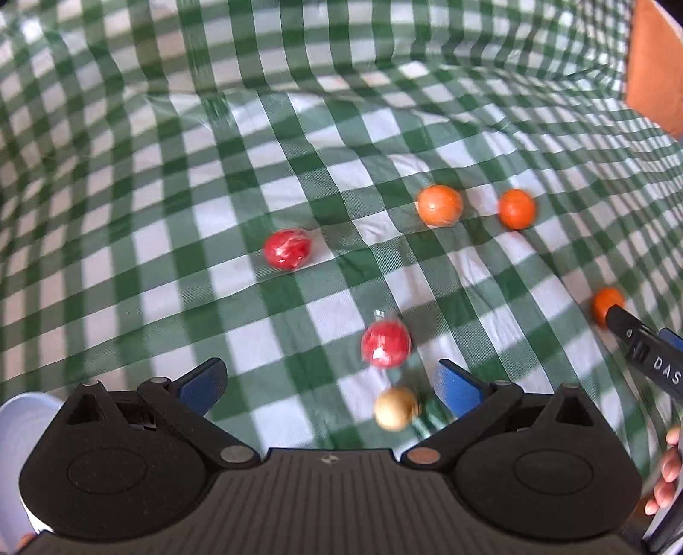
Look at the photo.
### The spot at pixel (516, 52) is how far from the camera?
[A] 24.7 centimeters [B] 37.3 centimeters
B

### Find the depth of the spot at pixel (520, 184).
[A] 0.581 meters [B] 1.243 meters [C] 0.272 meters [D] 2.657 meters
C

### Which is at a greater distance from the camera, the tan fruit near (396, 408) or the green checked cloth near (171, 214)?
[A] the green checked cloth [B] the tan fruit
A

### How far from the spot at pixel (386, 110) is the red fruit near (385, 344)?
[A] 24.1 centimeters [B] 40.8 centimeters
A

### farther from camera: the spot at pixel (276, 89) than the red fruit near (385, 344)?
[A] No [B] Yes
B

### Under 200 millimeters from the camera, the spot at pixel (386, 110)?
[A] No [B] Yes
A

